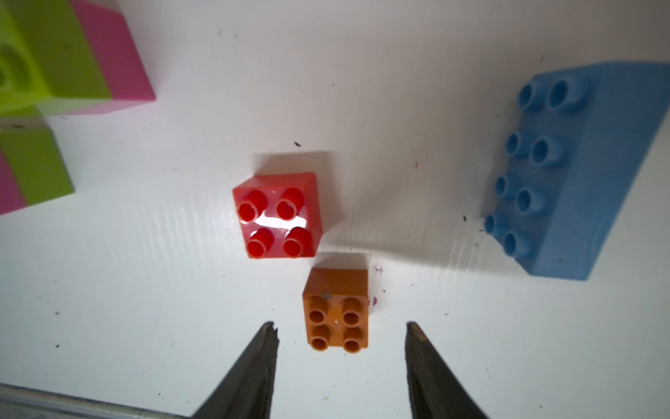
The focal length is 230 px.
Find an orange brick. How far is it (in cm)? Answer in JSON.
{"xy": [335, 308], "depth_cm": 11.0}
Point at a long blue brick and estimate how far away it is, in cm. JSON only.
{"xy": [576, 170], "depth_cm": 7.2}
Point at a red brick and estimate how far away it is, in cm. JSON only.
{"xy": [279, 214], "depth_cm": 9.4}
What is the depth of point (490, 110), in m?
0.098
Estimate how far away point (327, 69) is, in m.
0.096
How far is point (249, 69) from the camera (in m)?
0.098
